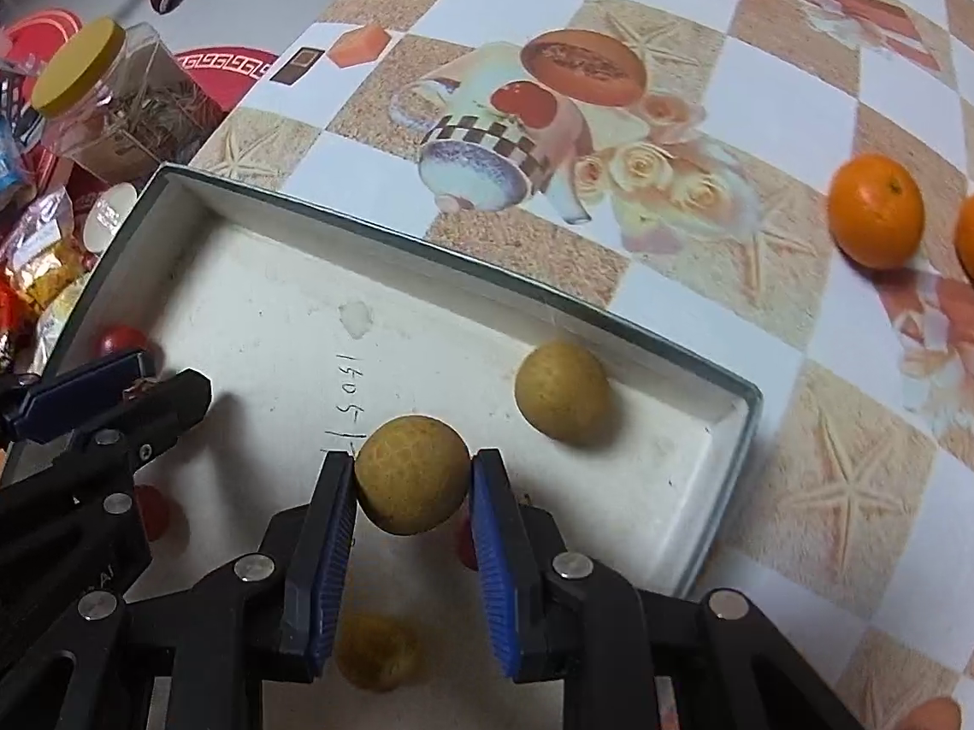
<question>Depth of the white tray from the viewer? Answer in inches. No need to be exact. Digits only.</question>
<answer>5</answer>
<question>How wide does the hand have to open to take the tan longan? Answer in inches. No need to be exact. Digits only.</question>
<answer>1</answer>
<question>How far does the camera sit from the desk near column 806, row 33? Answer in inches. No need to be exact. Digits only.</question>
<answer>6</answer>
